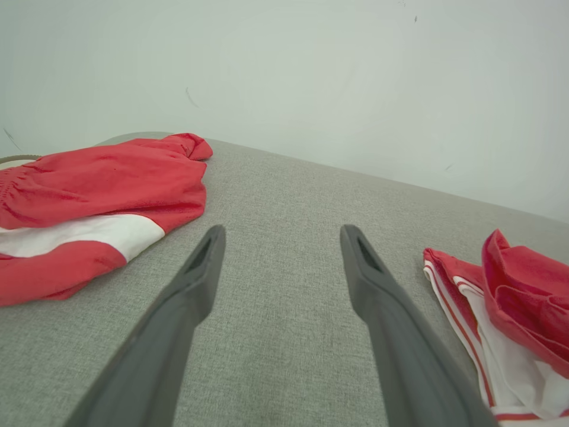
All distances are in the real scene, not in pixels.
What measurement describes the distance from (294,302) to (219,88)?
1.673 feet

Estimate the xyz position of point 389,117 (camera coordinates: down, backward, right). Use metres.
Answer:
(-0.193, -0.583, 0.211)

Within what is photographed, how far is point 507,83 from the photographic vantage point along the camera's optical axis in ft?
1.763

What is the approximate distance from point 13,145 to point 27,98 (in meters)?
0.140

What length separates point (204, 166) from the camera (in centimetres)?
28.3

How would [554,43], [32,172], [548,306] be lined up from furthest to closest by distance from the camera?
[554,43] → [32,172] → [548,306]

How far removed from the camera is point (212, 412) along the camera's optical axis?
0.143 metres

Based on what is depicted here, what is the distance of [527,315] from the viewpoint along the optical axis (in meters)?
0.173

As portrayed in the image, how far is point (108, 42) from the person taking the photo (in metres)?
0.551

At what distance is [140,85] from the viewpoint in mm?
585

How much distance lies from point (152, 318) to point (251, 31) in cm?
58.6

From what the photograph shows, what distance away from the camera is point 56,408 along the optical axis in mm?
130

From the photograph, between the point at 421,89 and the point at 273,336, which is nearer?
the point at 273,336

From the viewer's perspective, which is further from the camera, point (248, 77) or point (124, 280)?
point (248, 77)

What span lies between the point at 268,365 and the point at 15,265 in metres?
0.162

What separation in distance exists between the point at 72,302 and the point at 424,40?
63.5 cm

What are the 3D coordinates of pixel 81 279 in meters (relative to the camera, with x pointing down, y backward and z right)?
(0.039, -0.165, -0.123)

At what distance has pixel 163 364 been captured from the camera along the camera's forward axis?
6.2 centimetres

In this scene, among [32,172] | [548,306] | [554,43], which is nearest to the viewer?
[548,306]

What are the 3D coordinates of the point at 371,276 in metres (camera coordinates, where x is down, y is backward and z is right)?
(0.018, -0.081, 0.025)

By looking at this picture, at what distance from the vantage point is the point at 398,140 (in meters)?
0.604

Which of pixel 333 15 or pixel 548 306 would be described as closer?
pixel 548 306

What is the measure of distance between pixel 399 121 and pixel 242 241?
1.585ft
